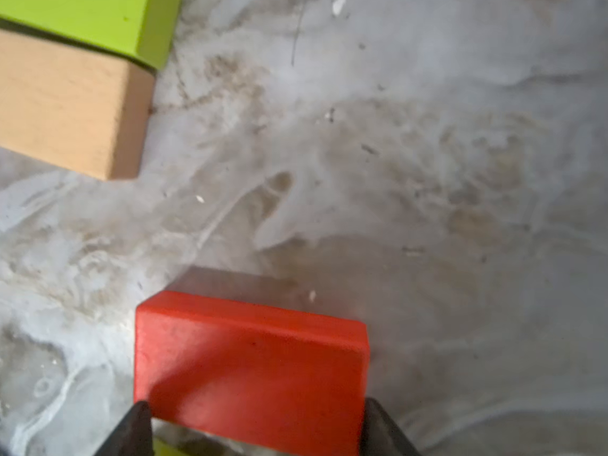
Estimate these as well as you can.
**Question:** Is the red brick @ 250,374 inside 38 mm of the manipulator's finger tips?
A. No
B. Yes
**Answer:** B

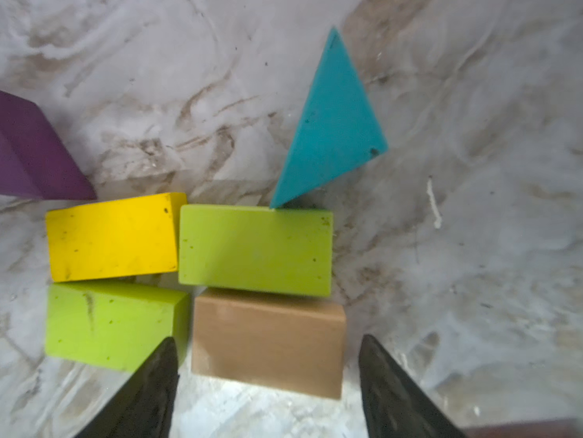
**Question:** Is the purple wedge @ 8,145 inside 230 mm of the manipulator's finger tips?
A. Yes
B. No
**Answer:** A

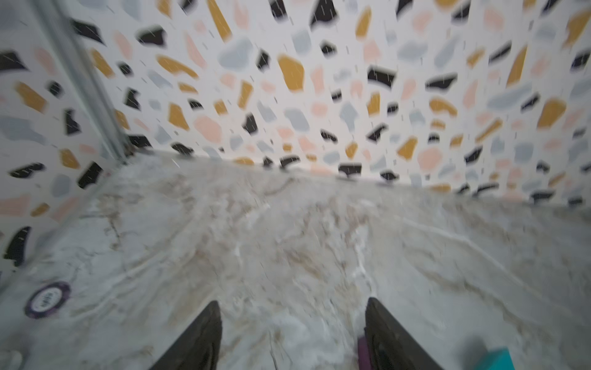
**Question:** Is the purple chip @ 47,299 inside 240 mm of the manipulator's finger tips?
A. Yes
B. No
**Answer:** B

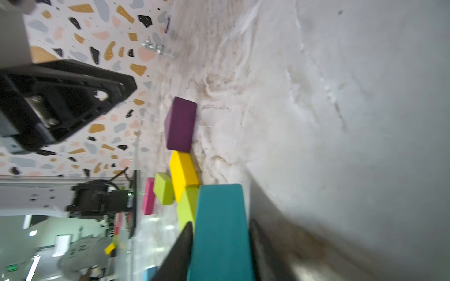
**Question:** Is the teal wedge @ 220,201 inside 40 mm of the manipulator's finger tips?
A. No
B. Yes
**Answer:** B

